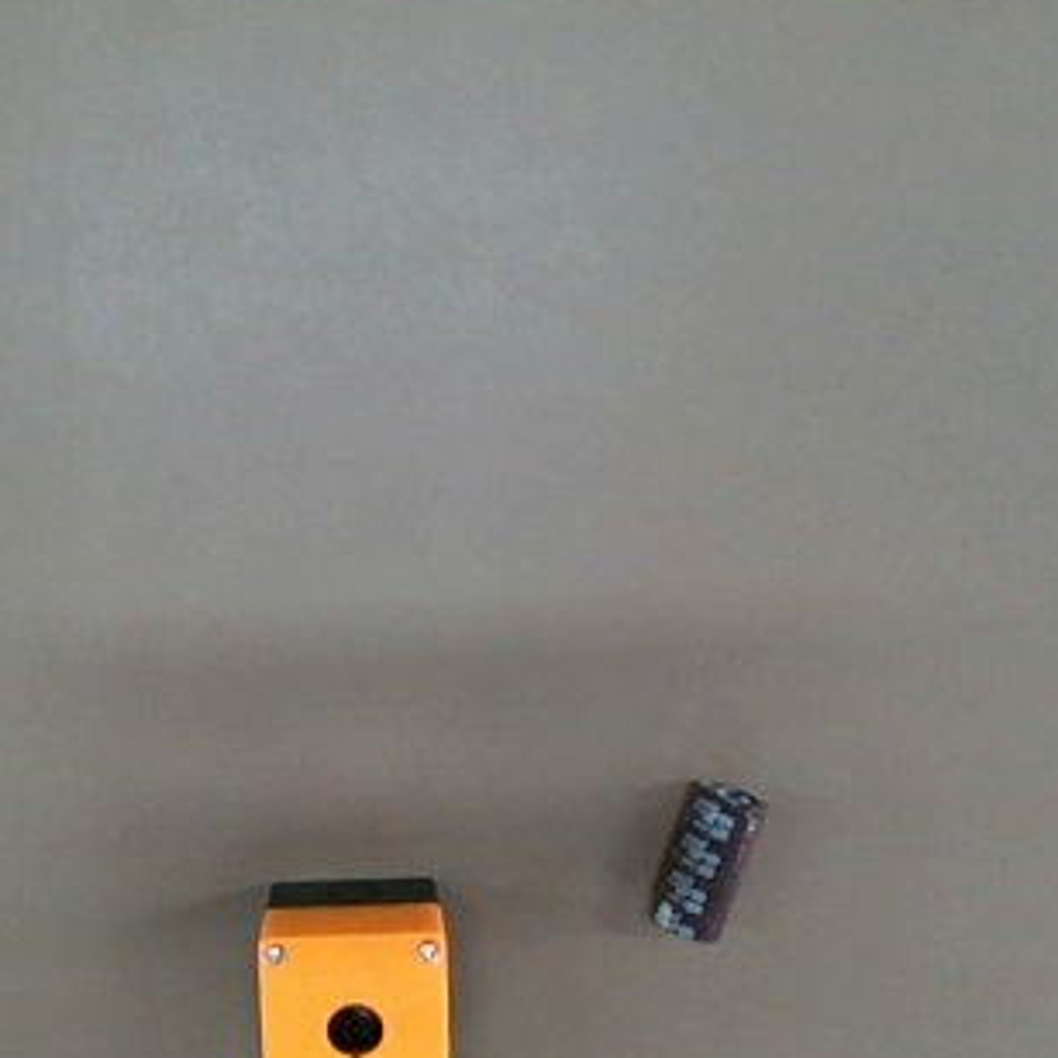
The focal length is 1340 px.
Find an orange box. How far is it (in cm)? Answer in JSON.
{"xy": [356, 956], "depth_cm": 50.9}
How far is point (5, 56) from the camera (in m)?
0.51
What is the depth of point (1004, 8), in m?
0.51
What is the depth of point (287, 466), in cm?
53.5
